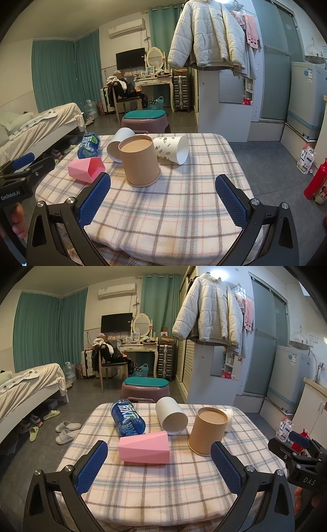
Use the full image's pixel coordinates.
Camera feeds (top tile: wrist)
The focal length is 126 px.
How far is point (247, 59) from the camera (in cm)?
78.9
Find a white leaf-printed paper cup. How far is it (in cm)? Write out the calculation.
Position in the image: (171, 149)
Edge pixels: (170, 136), (172, 161)
Span in pixels = sqrt((172 - 170)^2 + (161 - 136)^2) = 25 px
Real span ≈ 6.1 cm
Depth = focal length * real span / span in pixels = 126 * 6.1 / 25 = 30.7 cm
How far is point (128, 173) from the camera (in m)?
0.250
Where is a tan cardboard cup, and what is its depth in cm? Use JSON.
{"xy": [139, 161], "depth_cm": 23.1}
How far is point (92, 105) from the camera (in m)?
2.553
